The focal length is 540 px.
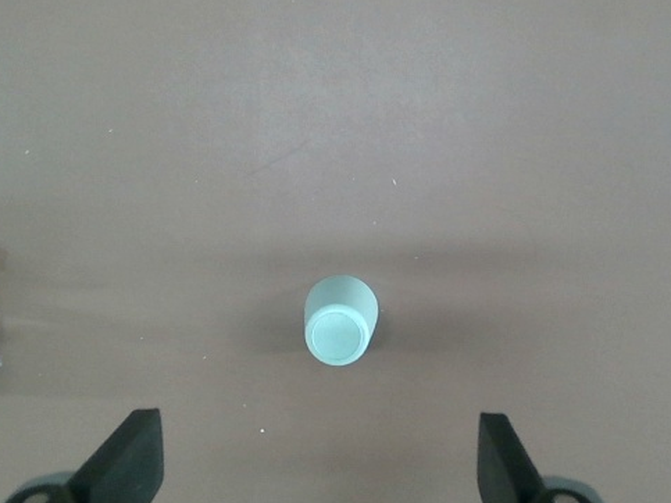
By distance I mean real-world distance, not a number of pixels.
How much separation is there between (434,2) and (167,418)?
0.51m

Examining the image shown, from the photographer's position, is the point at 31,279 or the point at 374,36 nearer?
the point at 374,36

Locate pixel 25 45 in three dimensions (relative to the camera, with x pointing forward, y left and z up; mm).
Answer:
(532, 304, 203)

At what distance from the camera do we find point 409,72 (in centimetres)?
51.4

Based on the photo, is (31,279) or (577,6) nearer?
(577,6)

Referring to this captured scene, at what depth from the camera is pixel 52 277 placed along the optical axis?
1.873 feet

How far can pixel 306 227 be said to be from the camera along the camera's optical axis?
1.792 ft

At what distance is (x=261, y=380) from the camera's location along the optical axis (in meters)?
0.58

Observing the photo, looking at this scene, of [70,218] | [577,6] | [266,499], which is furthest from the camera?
[266,499]

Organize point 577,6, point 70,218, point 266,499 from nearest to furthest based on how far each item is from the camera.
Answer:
point 577,6, point 70,218, point 266,499

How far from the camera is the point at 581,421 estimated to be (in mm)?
565

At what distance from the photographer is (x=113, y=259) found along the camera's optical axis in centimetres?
56.4

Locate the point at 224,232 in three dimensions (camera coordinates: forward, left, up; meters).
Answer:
(0.552, 0.112, 0.020)

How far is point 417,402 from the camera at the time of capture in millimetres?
571

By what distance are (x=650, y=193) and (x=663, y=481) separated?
314 millimetres

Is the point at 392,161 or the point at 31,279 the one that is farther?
the point at 31,279

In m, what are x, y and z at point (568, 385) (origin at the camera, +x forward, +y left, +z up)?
(0.559, -0.246, -0.141)

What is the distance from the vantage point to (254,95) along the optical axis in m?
0.53

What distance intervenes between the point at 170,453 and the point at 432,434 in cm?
28.4

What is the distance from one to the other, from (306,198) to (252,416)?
0.24 metres

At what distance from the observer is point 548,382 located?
560 millimetres

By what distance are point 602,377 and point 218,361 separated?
1.324ft

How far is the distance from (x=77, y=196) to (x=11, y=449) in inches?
11.42
